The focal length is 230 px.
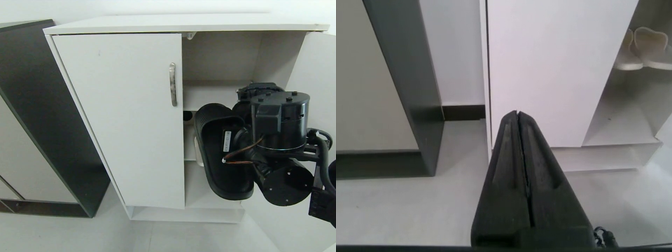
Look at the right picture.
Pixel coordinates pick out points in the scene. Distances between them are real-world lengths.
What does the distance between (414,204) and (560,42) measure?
64.9 cm

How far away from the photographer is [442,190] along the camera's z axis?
0.775 metres

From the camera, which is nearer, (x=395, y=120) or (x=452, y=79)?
(x=395, y=120)

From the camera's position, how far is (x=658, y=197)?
0.782 meters

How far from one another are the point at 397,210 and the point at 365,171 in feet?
0.599

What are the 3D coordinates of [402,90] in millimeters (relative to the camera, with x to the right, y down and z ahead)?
(-247, -85, 550)

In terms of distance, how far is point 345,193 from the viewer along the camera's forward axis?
29.67 inches

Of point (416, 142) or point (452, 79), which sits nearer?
point (416, 142)

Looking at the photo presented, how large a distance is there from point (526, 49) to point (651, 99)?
0.548 metres

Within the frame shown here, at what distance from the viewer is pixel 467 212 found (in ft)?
2.382

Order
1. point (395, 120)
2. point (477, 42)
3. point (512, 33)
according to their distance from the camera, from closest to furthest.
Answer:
1. point (512, 33)
2. point (395, 120)
3. point (477, 42)

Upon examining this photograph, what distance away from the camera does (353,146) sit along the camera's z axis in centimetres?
66.4

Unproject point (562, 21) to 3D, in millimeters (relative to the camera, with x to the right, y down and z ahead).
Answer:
(113, -202, 450)

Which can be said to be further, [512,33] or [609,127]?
[609,127]

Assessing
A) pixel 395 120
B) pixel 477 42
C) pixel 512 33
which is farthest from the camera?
pixel 477 42

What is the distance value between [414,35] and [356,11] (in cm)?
22.9

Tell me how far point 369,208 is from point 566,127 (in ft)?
2.204

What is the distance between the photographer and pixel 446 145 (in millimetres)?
901

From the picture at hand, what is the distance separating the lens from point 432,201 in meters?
0.748

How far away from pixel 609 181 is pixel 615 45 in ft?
1.703

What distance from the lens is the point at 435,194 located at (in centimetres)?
76.4

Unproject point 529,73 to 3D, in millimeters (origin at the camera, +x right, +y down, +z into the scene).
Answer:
(58, -119, 529)

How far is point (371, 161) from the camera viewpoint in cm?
76.4
